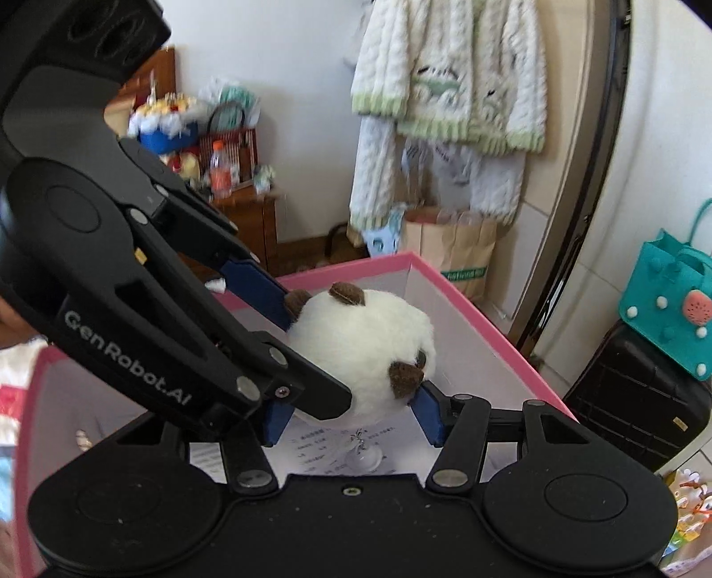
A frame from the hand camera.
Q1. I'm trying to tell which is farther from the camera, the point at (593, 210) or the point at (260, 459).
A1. the point at (593, 210)

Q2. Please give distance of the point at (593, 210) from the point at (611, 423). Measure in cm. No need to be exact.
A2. 57 cm

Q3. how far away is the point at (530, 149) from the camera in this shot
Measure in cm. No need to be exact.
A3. 76 cm

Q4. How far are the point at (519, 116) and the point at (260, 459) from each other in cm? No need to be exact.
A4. 100 cm

